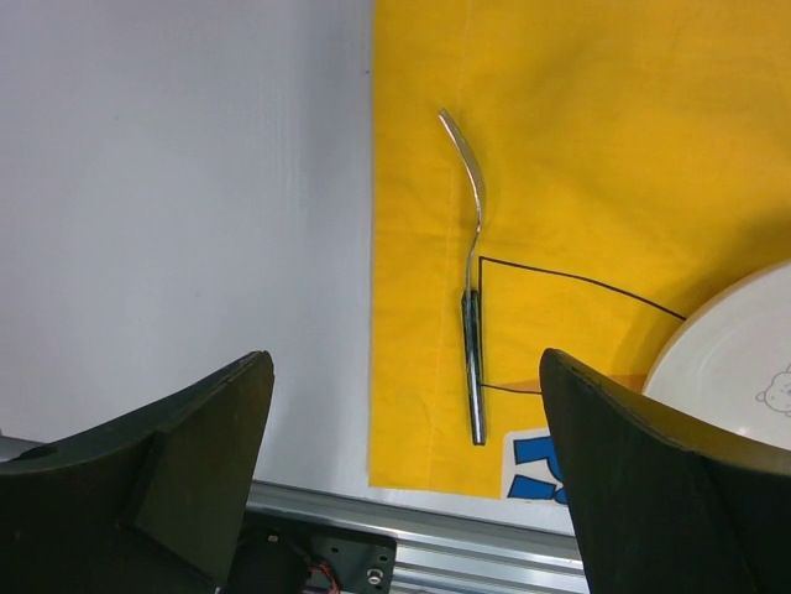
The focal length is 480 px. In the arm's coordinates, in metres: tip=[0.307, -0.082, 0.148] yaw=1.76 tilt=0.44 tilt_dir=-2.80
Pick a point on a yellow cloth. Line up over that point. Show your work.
Yellow cloth: pixel (624, 124)
Going straight down, the gripper lands at: (424, 232)
Error right in the image ≈ 0.096 m
Error up in the image ≈ 0.056 m
Image right, in the arm's axes = (cos(yaw), sin(yaw)) = (cos(1.76), sin(1.76)) = (-0.188, 0.982)
Image up, in the arm's axes = (-sin(yaw), cos(yaw)) = (-0.982, -0.188)
Move = error right · image right + error up · image up = 0.096 · (-0.188, 0.982) + 0.056 · (-0.982, -0.188) = (-0.073, 0.084) m
Goal = tip + move = (0.307, -0.082) + (-0.073, 0.084) = (0.234, 0.002) m
Distance to move = √((-0.073)² + 0.084²) = 0.111 m
Lined up already (within 0.02 m)? 0.111 ≥ 0.02, so no
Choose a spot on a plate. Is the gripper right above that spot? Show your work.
Plate: pixel (723, 370)
Going straight down, the gripper lands at: (424, 232)
Error right in the image ≈ 0.177 m
Error up in the image ≈ -0.082 m
Image right, in the arm's axes = (cos(yaw), sin(yaw)) = (cos(1.76), sin(1.76)) = (-0.188, 0.982)
Image up, in the arm's axes = (-sin(yaw), cos(yaw)) = (-0.982, -0.188)
Move = error right · image right + error up · image up = 0.177 · (-0.188, 0.982) + (-0.082) · (-0.982, -0.188) = (0.047, 0.189) m
Goal = tip + move = (0.307, -0.082) + (0.047, 0.189) = (0.354, 0.107) m
Distance to move = √(0.047² + 0.189²) = 0.195 m
Lined up (within 0.02 m)? 0.195 ≥ 0.02, so no
